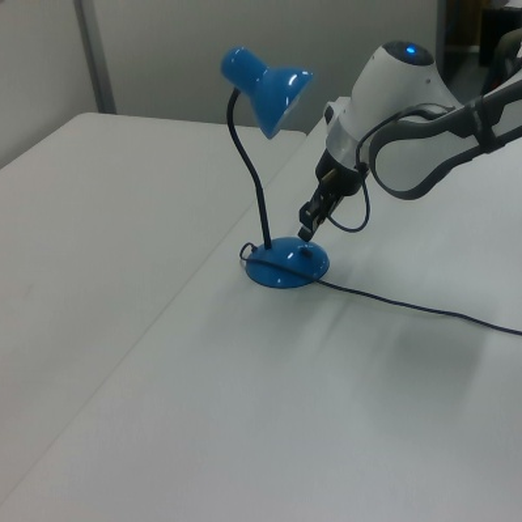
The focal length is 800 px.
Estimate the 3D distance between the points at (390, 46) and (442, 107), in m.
0.11
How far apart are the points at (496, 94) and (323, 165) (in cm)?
31.3
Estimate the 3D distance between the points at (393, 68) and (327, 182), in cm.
20.7
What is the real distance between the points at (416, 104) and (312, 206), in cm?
22.5
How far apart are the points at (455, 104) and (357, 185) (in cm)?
19.1
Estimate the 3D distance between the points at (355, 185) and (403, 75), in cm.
19.5
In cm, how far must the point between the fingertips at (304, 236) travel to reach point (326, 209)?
8.6
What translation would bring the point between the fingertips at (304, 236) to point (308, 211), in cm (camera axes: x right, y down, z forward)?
0.4, -2.7, -10.5
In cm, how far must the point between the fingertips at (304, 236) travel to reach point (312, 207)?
10.9
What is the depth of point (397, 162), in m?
1.00
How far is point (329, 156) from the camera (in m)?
1.17
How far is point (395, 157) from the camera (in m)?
1.00
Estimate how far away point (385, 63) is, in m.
1.04
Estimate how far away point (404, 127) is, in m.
0.99
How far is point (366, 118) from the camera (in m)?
1.09
